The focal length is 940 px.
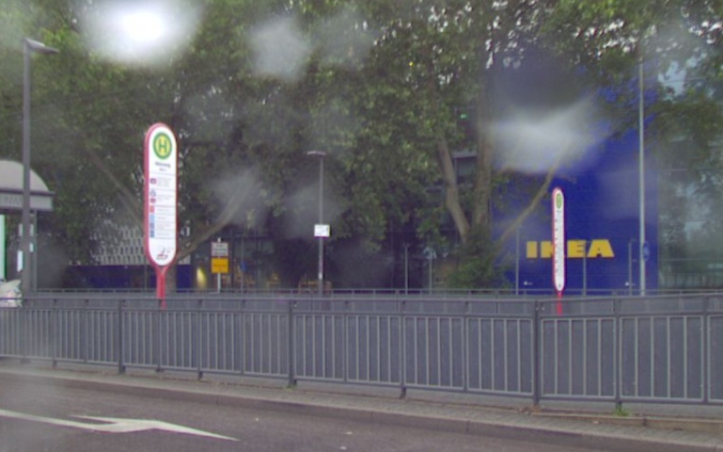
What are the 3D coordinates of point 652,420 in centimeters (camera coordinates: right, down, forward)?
(232, 152, 775)

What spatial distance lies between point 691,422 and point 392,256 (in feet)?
200

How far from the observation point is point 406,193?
55.0 meters

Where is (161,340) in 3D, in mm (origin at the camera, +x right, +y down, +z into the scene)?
(-2443, 1347, 11205)

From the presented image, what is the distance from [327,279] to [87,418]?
46966 mm

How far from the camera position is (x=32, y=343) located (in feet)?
42.0

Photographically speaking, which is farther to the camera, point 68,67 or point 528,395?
point 68,67

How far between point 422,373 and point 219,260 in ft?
102

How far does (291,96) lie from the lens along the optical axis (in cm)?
3646

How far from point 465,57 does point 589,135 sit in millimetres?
7781

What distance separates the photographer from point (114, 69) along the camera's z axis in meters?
37.3

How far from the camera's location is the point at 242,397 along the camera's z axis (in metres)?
9.74

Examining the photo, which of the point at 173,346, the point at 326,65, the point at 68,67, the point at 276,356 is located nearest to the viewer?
the point at 276,356

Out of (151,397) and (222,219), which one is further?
(222,219)

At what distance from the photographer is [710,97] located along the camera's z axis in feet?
125

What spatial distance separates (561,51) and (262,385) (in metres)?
19.8

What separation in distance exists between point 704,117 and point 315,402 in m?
33.0

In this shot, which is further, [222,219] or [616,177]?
[616,177]

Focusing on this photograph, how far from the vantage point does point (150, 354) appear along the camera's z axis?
11316mm

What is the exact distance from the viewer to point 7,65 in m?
39.4

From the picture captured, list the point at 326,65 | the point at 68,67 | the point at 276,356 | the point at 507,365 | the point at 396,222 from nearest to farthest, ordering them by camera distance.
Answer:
the point at 507,365, the point at 276,356, the point at 326,65, the point at 68,67, the point at 396,222

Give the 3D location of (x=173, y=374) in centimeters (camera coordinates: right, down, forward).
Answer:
(-233, 179, 1139)

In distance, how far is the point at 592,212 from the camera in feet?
197
